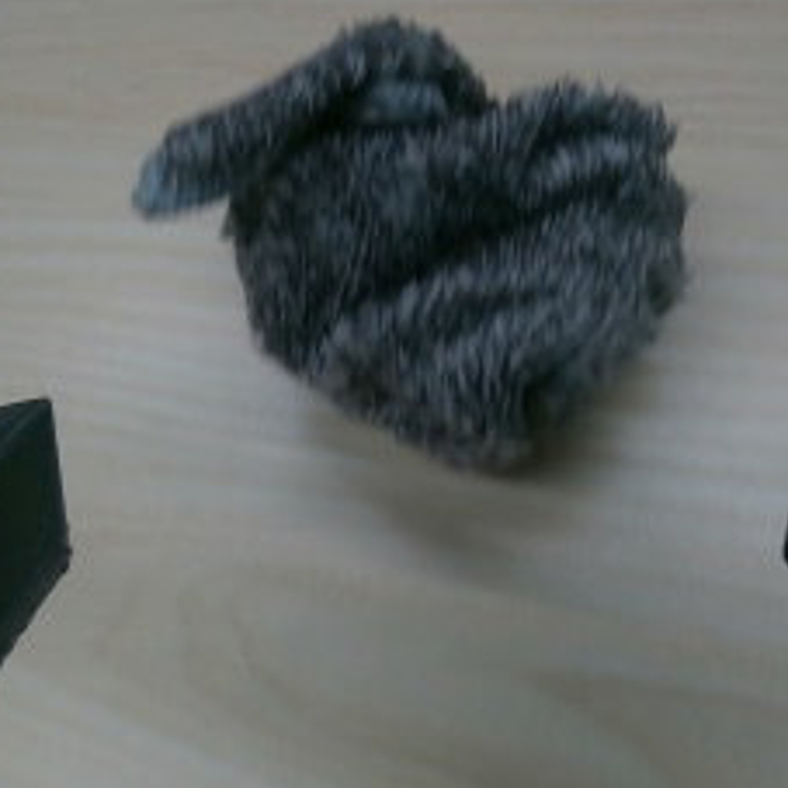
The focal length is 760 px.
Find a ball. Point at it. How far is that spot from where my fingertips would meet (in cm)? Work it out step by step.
Where the fingertips would meet: at (416, 418), depth ≈ 11.2 cm
Ball: at (439, 251), depth ≈ 15.4 cm
Ahead = object depth - fingertip depth = 15.4 - 11.2 = 4.2 cm
Right of the fingertips ≈ 0.8 cm
Down from the fingertips ≈ -3.2 cm
Distance = √(ahead² + right² + down²) = √(4.2² + 0.8² + (-3.2)²) = 5.3 cm
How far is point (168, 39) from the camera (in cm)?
29.5
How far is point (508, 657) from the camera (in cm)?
15.8
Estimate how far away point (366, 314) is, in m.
0.153
